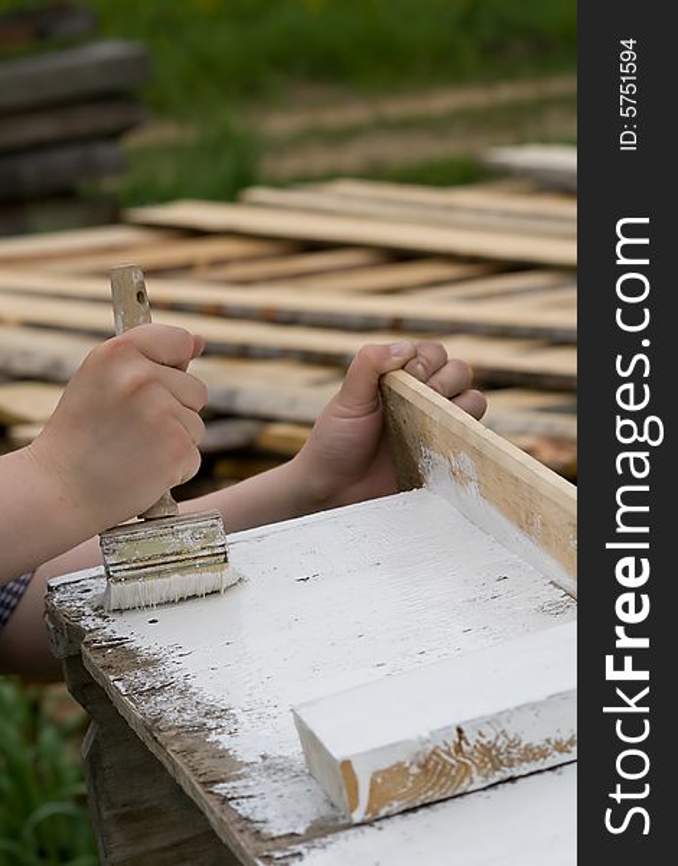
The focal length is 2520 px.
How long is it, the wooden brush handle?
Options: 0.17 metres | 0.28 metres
0.17 metres

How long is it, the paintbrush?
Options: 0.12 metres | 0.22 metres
0.22 metres

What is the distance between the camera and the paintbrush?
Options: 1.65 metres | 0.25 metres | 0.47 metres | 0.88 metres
1.65 metres

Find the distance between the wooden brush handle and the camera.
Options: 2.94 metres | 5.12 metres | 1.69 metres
1.69 metres

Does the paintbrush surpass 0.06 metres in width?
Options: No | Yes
Yes

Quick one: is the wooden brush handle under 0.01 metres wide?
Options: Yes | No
No

